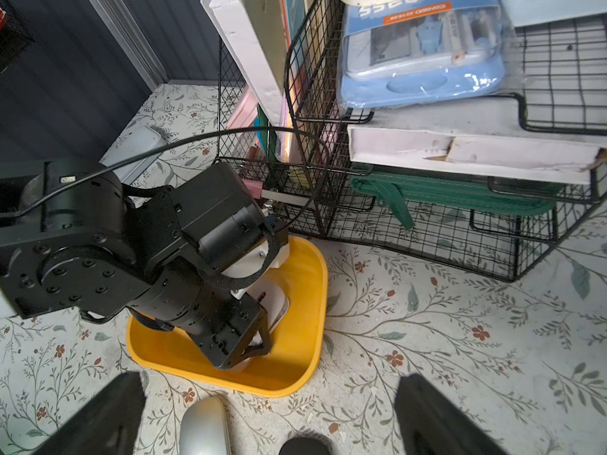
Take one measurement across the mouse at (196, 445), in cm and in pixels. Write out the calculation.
Physical size ≈ 5.8 cm
Edges: (179, 448), (229, 442)
Size in pixels = √((229 − 179)² + (448 − 442)²) = 50 px
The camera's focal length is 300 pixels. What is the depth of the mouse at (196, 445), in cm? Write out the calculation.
Depth = focal length × physical size ÷ size in pixels = 300 × 5.8 ÷ 50 = 34.8 cm
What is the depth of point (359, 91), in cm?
22.1
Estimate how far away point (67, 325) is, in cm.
48.8
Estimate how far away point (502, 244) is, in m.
0.349
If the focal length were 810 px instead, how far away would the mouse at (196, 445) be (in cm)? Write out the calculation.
Depth = focal length × physical size ÷ size in pixels = 810 × 5.8 ÷ 50 = 94.0 cm
